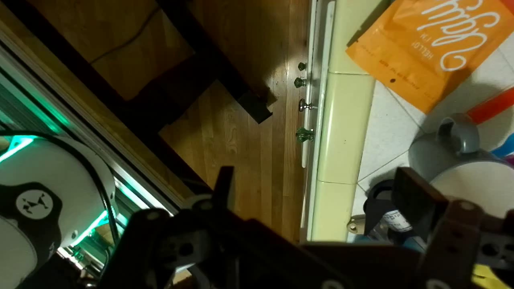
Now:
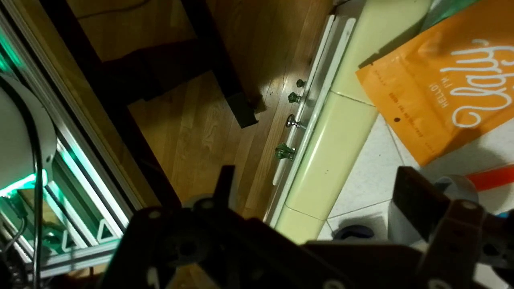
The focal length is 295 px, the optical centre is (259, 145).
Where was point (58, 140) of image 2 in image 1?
[114, 178]
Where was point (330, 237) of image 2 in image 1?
[364, 197]
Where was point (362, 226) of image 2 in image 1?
[390, 180]
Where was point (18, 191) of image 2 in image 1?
[96, 228]
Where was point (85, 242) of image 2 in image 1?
hidden
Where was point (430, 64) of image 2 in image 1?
[407, 27]
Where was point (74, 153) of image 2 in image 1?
[130, 185]
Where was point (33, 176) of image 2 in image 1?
[104, 213]
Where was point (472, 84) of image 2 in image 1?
[448, 33]
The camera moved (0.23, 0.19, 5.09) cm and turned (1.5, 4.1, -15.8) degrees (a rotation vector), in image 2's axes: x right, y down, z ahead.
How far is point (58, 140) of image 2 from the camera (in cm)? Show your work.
Match in image 1: (114, 178)
Lens distortion: small
With the camera's turn undone = (114, 178) rotated by (-1.5, -4.1, 15.8) degrees = (82, 142)
Shift in x = 82 - 58 = 24 px
Pixels from centre = 82 - 259 = -177 px
Depth = (focal length × move right - pixels from centre × move ahead) / shift = (295 × 0.23 - (-177) × 5.09) / 24 = (67.85 - (-900.93)) / 24 = 968.78 / 24 = 40.4 cm
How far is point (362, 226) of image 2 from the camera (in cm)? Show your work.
Match in image 1: (390, 180)
Lens distortion: small
With the camera's turn undone = (390, 180) rotated by (-1.5, -4.1, 15.8) degrees = (351, 218)
Shift in x = 351 - 362 = -11 px
Pixels from centre = 351 - 259 = 92 px
Depth = (focal length × move right - pixels from centre × move ahead) / shift = (295 × 0.23 - 92 × 5.09) / (-11) = (67.85 - 468.28) / (-11) = -400.43 / (-11) = 36.4 cm
